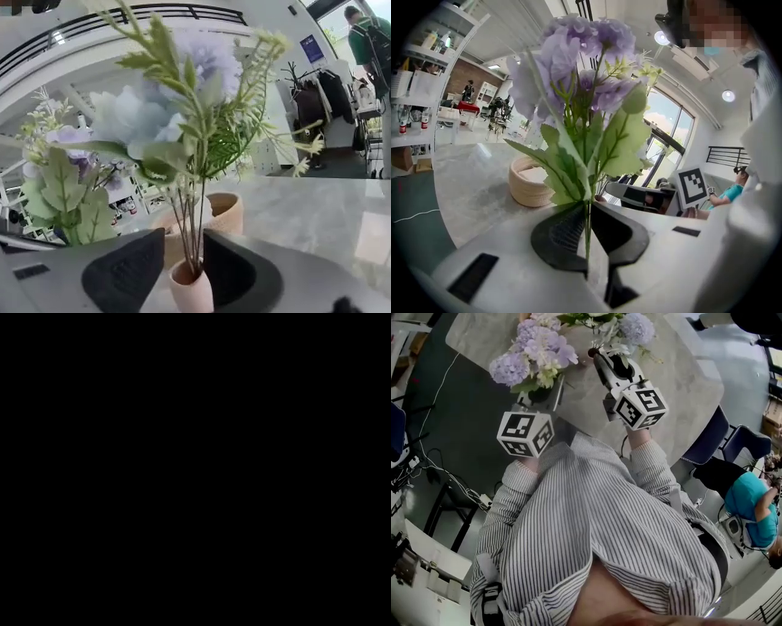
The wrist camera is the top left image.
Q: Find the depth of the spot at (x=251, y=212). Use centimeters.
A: Its depth is about 36.1 cm.
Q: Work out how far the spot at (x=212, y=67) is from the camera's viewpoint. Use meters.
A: About 0.088 m.
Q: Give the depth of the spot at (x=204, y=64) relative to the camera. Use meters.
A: About 0.086 m.
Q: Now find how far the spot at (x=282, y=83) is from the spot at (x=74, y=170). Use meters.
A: Around 3.314 m.
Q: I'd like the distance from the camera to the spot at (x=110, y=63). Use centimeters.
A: 141.0 cm, roughly.
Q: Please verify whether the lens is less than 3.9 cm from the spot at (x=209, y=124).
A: No.
